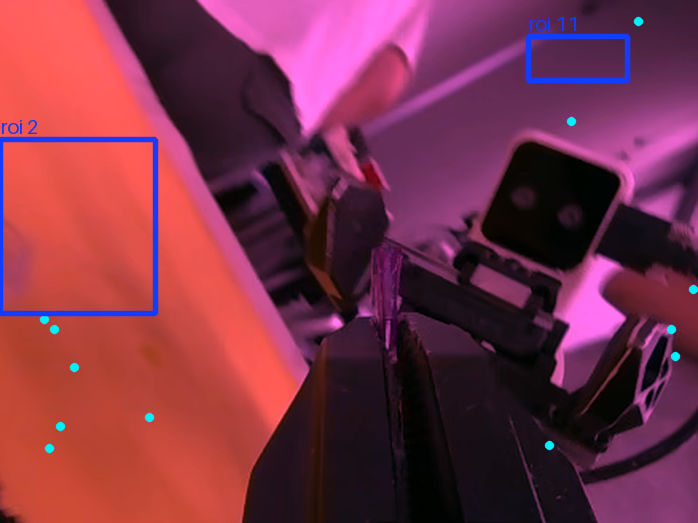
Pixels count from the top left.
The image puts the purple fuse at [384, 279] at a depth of 10cm.
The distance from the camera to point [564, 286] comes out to 24cm.
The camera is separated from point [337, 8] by 90cm.
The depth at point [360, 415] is 7cm.
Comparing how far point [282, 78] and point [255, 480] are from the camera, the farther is point [282, 78].
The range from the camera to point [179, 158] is 72cm.
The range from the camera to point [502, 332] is 23cm.
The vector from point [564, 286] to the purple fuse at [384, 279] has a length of 16cm.
